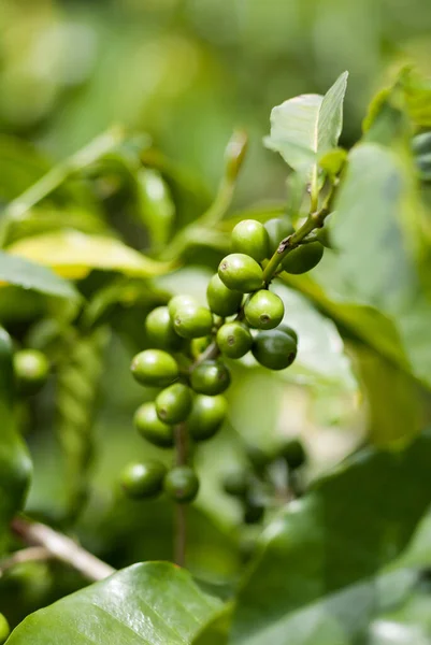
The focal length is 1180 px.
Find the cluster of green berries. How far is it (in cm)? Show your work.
Location: (209, 350)
Edges: (131, 495), (282, 219)
Apparent span = sqrt((282 - 131)**2 + (495 - 219)**2) = 315 px
True span ~ 10.1 cm
Depth = focal length * true span / apparent span = 1180 * 10.1 / 315 = 37.8 cm
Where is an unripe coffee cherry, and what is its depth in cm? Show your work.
Location: (206, 416)
Edges: (194, 439), (218, 395)
Apparent span = sqrt((218 - 194)**2 + (439 - 395)**2) = 50 px
True span ~ 1.7 cm
Depth = focal length * true span / apparent span = 1180 * 1.7 / 50 = 40.1 cm
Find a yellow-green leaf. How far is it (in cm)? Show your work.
Location: (85, 254)
Edges: (8, 247), (171, 267)
Apparent span = sqrt((171 - 8)**2 + (267 - 247)**2) = 164 px
True span ~ 6.5 cm
Depth = focal length * true span / apparent span = 1180 * 6.5 / 164 = 46.8 cm
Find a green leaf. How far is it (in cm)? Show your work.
Location: (125, 612)
Edges: (11, 635), (215, 599)
Apparent span = sqrt((215 - 11)**2 + (635 - 599)**2) = 207 px
True span ~ 6.3 cm
Depth = focal length * true span / apparent span = 1180 * 6.3 / 207 = 35.9 cm
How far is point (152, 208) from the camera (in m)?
0.519
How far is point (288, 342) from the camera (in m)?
0.367
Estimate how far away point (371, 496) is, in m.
0.337
